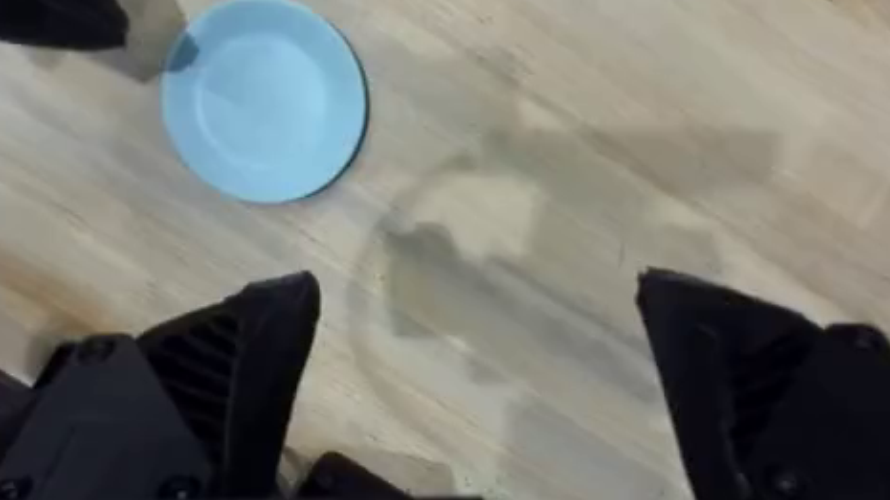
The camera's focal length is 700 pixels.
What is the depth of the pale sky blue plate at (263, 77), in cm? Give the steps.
Actual size ≈ 11.5 cm
Opposite edges: (163, 100), (366, 100)
Size in pixels = 366 - 163 = 203 px
Distance from the camera = focal length * actual size / size in pixels = 700 * 11.5 / 203 = 39.7 cm
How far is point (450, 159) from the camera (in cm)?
40.5
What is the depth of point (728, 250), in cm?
41.1
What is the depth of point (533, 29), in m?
0.392
